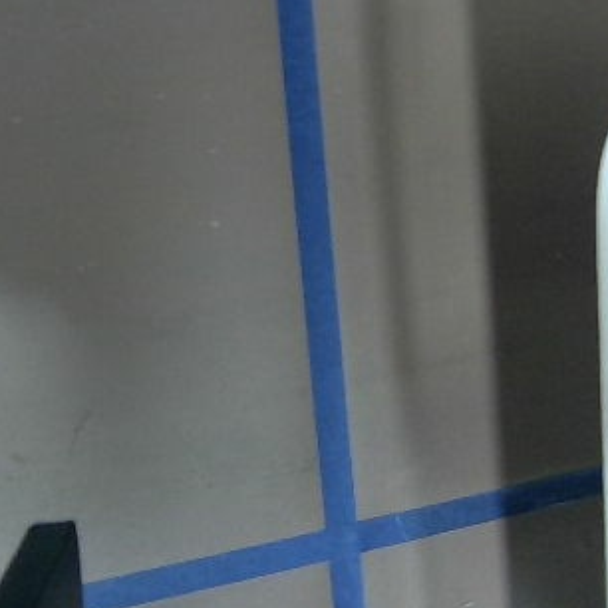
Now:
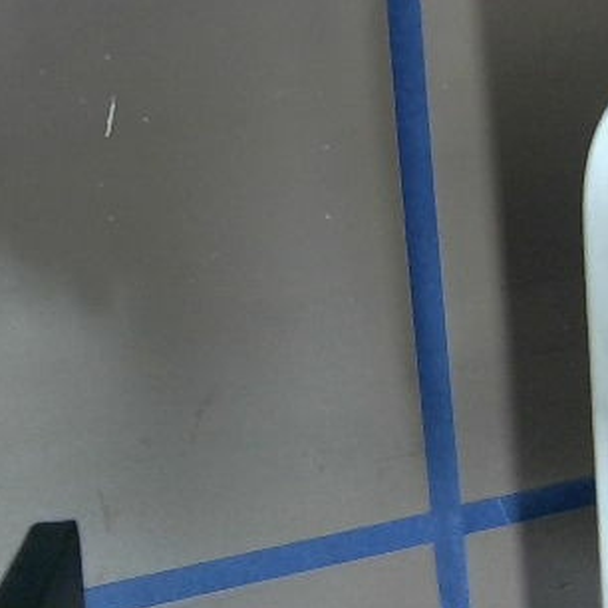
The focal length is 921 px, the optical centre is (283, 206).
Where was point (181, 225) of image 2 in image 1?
[57, 231]
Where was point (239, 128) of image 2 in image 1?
[118, 130]
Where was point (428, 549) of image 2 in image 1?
[322, 568]
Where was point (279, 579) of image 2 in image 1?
[164, 601]
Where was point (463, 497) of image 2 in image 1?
[359, 514]
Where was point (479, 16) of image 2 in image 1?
[374, 17]
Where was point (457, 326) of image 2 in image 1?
[353, 338]
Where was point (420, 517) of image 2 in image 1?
[314, 535]
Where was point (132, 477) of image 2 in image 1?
[4, 497]
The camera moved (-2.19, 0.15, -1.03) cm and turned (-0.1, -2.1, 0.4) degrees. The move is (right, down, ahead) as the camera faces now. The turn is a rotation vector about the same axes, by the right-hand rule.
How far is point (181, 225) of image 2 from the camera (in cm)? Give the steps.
Match in image 1: (57, 231)
Lens distortion: small
Corrected for the turn = (57, 231) rotated by (0.1, 2.1, -0.4) degrees = (93, 231)
Parallax in x = 93 - 181 = -88 px
Pixels from centre = 93 - 283 = -190 px
Depth = (focal length * move right - pixels from centre * move ahead) / parallax = (921 * (-2.19) - (-190) * (-1.03)) / (-88) = (-2016.99 - 195.7) / (-88) = -2212.69 / (-88) = 25.1 cm
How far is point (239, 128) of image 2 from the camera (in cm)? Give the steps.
Match in image 1: (118, 130)
Lens distortion: small
Corrected for the turn = (118, 130) rotated by (0.1, 2.1, -0.4) degrees = (152, 130)
Parallax in x = 152 - 239 = -87 px
Pixels from centre = 152 - 283 = -131 px
Depth = (focal length * move right - pixels from centre * move ahead) / parallax = (921 * (-2.19) - (-131) * (-1.03)) / (-87) = (-2016.99 - 134.93) / (-87) = -2151.92 / (-87) = 24.7 cm
